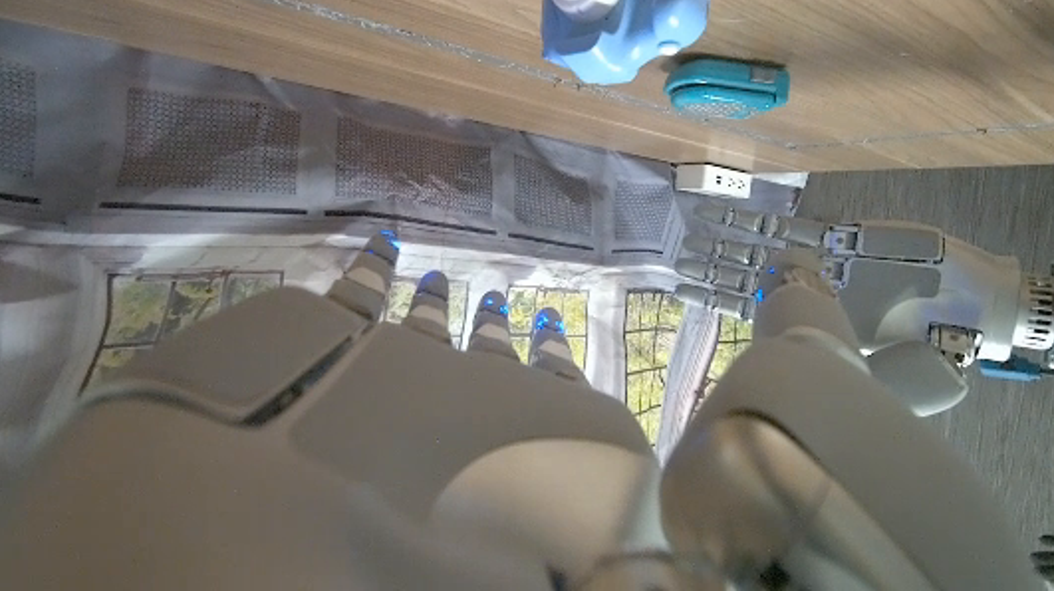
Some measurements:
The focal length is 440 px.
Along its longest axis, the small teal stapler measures 90 millimetres.
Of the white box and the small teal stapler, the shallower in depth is the small teal stapler.
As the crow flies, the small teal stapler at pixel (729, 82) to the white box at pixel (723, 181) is 566 millimetres.
